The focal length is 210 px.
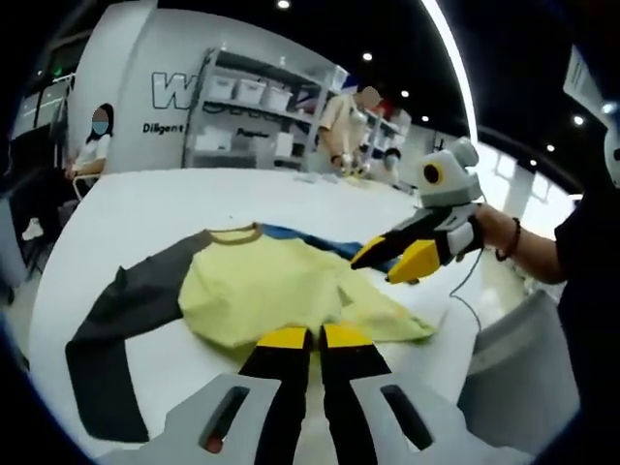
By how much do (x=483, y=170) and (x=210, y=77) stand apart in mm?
4951

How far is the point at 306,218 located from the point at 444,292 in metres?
0.432

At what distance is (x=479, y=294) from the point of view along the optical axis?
428 mm

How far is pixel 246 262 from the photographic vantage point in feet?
1.126

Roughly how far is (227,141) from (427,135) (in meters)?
4.764

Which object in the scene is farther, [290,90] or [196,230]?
[290,90]

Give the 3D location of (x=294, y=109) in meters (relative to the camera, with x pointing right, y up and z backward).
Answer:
(-0.297, 1.873, -2.749)

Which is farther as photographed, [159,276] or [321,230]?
[321,230]

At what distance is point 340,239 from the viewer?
534mm

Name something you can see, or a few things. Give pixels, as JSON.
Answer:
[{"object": "white table", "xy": [115, 208]}]

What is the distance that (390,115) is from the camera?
13.396 feet

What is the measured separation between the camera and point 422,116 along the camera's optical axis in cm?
434.8

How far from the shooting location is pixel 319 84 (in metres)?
2.246

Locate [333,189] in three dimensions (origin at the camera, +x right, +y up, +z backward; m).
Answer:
(0.105, 0.233, -1.096)

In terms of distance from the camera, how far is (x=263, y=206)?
60.9cm

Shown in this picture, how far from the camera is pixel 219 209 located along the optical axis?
1.679 feet

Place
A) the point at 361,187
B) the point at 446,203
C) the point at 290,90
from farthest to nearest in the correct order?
the point at 290,90
the point at 361,187
the point at 446,203

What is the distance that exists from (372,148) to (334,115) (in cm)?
221.5
